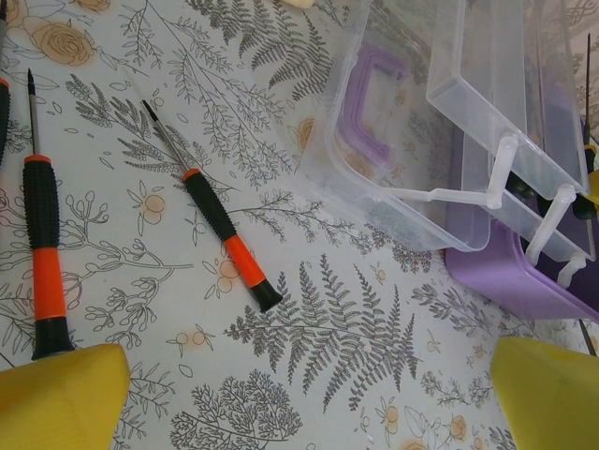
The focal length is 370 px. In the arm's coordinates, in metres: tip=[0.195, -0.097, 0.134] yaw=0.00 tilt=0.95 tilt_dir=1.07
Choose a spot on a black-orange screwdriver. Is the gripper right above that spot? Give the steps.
Black-orange screwdriver: pixel (197, 183)
Going straight down, the gripper lands at: (178, 357)
Gap right in the picture ≈ -0.002 m
Gap up in the picture ≈ 0.097 m
Picture right, in the arm's axes = (cos(yaw), sin(yaw)) = (cos(0.00), sin(0.00)) = (1.000, 0.000)
Picture up, in the arm's axes = (-sin(yaw), cos(yaw)) = (0.000, 1.000)
Move = gap right × picture right + gap up × picture up = -0.002 × (1.000, 0.000) + 0.097 × (0.000, 1.000) = (-0.002, 0.097) m
Target = tip + move = (0.195, -0.097) + (-0.002, 0.097) = (0.193, 0.000) m
Length of the move = √((-0.002)² + 0.097²) = 0.097 m
Lined up (within 0.02 m)? 0.097 ≥ 0.02, so no
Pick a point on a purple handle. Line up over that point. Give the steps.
Purple handle: pixel (372, 58)
Going straight down, the gripper lands at: (178, 357)
Gap right in the picture ≈ 0.158 m
Gap up in the picture ≈ 0.274 m
Picture right, in the arm's axes = (cos(yaw), sin(yaw)) = (cos(0.00), sin(0.00)) = (1.000, 0.000)
Picture up, in the arm's axes = (-sin(yaw), cos(yaw)) = (0.000, 1.000)
Move = gap right × picture right + gap up × picture up = 0.158 × (1.000, 0.000) + 0.274 × (0.000, 1.000) = (0.158, 0.274) m
Target = tip + move = (0.195, -0.097) + (0.158, 0.274) = (0.353, 0.177) m
Length of the move = √(0.158² + 0.274²) = 0.316 m
Lined up already (within 0.02 m)? 0.316 ≥ 0.02, so no
